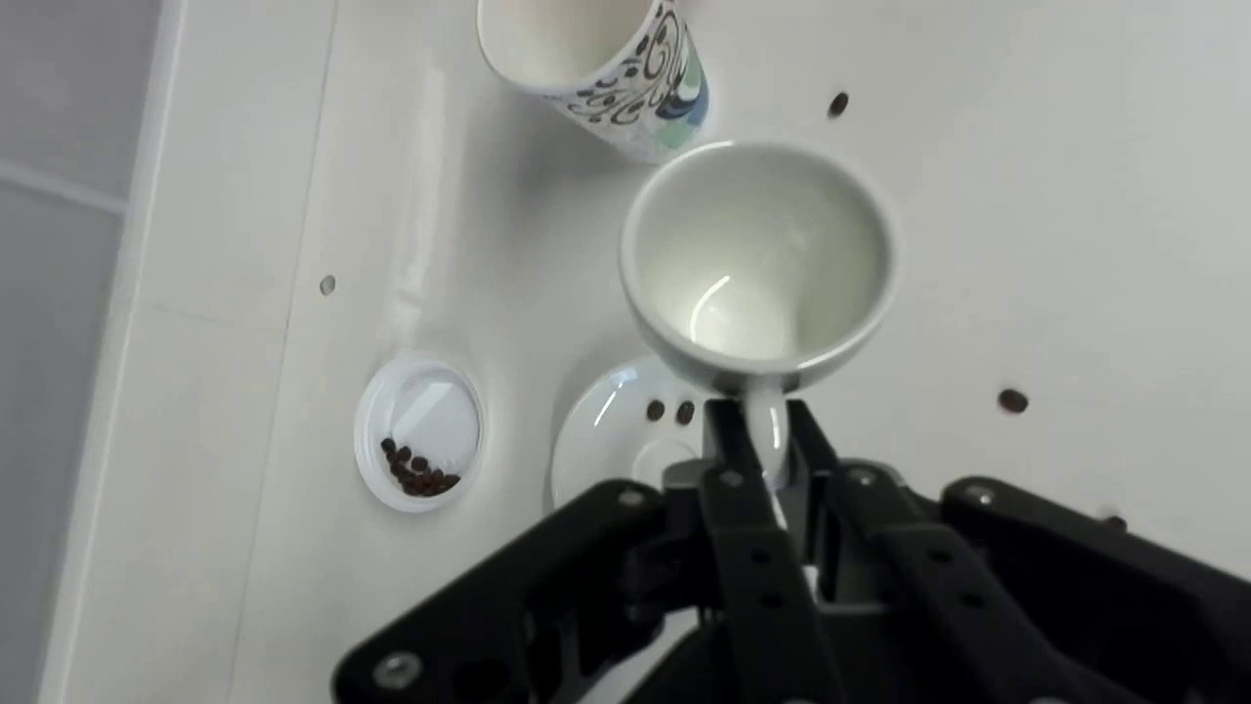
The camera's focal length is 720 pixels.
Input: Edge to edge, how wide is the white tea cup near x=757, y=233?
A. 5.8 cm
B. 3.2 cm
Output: A
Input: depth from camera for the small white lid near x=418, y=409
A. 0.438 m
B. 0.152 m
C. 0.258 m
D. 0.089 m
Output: A
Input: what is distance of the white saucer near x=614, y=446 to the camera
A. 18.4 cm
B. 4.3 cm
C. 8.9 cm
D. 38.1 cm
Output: D
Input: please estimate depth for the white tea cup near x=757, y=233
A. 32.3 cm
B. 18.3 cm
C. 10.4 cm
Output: B
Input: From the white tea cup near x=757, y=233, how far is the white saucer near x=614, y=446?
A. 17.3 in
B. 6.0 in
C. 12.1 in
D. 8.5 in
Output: D
